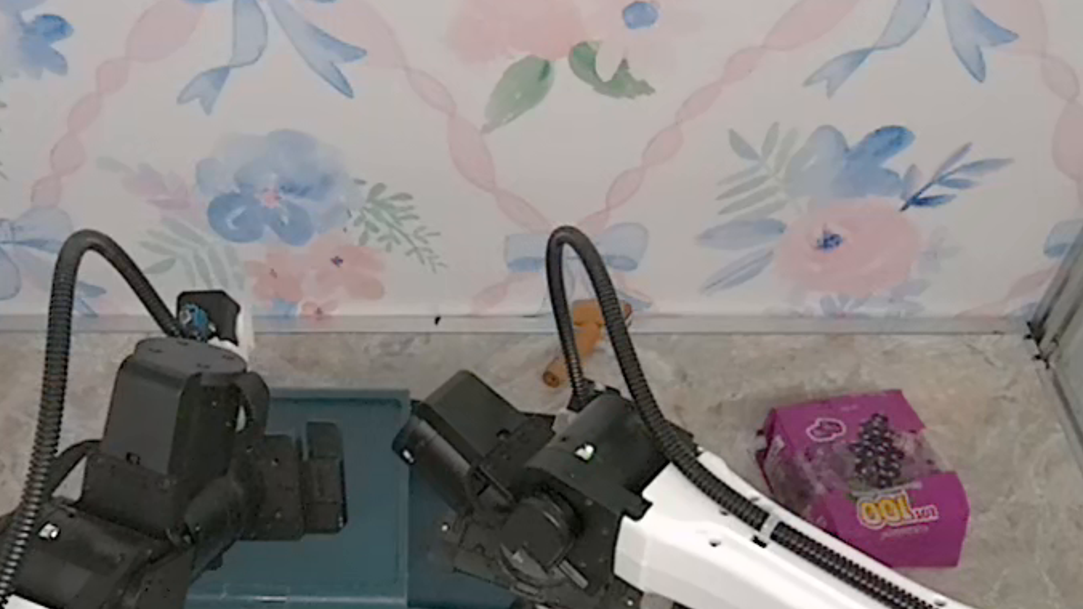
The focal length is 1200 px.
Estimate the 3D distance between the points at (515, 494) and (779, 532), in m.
0.13
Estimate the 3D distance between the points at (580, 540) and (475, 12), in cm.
58.5
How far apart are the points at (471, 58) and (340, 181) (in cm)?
17.9
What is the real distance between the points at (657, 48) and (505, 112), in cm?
14.4
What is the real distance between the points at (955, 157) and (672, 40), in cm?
31.2
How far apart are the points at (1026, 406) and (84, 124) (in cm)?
94.2
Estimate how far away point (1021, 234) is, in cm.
120.1
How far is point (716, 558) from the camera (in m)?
0.55
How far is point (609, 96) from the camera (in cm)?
107.5
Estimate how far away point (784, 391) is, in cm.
118.8
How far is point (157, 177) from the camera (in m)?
1.14
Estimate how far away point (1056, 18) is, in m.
1.01
